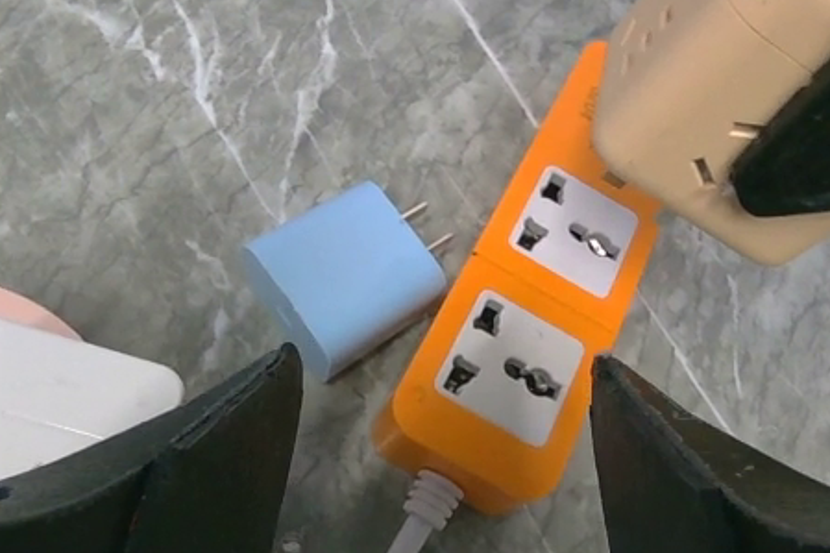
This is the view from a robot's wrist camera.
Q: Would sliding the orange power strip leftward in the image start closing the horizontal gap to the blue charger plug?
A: yes
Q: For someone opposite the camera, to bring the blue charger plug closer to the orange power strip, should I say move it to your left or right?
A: left
